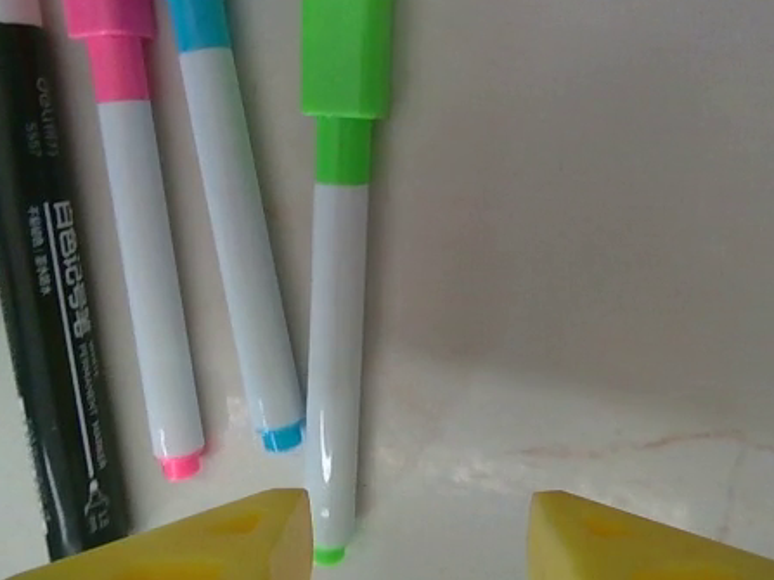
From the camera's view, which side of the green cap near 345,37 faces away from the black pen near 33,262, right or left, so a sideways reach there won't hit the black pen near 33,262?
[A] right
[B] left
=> A
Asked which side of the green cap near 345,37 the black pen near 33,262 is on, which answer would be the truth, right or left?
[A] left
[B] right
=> A
